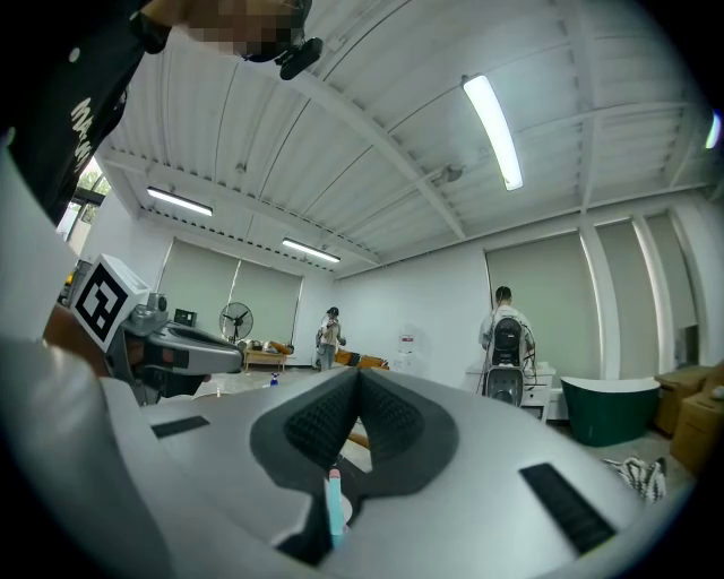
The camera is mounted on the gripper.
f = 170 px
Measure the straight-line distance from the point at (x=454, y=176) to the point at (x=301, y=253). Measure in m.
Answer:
~3.64 m
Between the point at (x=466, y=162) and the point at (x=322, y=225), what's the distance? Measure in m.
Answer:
~2.28 m
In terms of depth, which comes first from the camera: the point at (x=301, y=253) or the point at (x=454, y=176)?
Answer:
the point at (x=454, y=176)
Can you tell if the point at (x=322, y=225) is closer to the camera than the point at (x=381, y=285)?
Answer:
yes
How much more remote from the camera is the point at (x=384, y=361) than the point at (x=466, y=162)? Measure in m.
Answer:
~2.00 m
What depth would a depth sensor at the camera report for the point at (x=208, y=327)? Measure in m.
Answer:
~2.94 m
